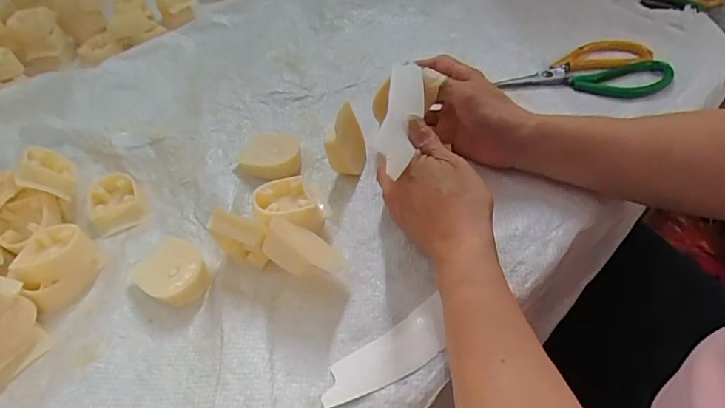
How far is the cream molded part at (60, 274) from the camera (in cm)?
37.5
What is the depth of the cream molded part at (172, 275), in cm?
36.7
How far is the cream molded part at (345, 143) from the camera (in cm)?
42.0
